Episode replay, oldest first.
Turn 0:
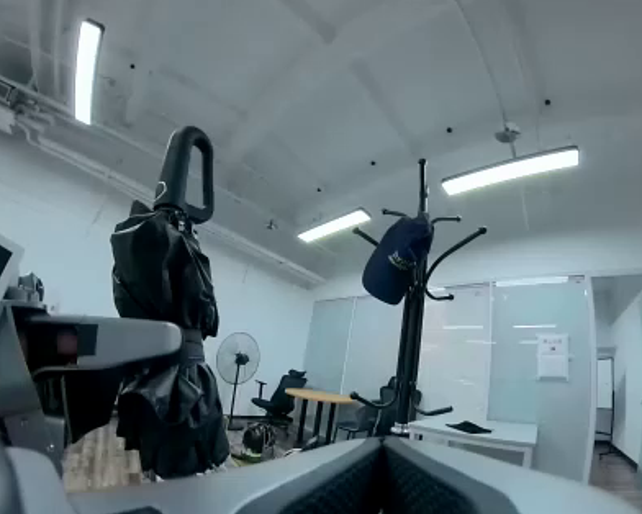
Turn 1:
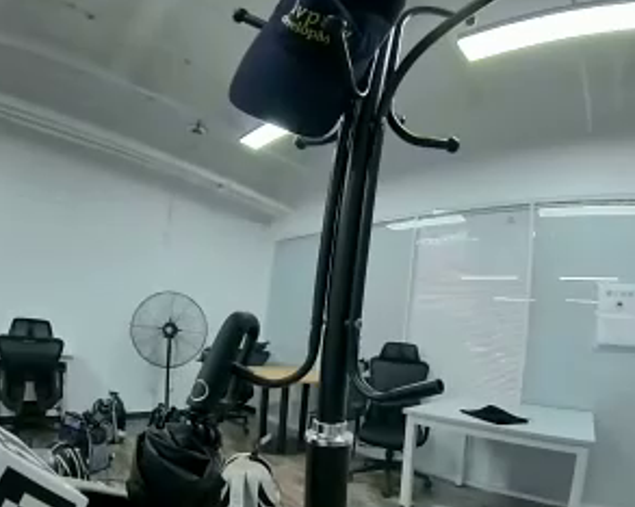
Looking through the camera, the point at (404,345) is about 2.66m away.
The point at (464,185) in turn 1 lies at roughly 2.90m from the camera.
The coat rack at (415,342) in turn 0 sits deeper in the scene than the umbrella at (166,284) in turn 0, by 0.40m.
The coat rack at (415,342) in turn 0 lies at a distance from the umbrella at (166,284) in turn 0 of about 0.57m.
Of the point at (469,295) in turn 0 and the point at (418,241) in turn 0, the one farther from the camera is the point at (469,295) in turn 0.
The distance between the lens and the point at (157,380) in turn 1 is 3.52m.
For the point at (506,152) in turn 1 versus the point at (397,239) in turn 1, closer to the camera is the point at (506,152) in turn 1.
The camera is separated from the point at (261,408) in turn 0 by 3.71m.
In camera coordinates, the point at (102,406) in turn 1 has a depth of 2.72m.
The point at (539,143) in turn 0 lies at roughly 2.08m from the camera.
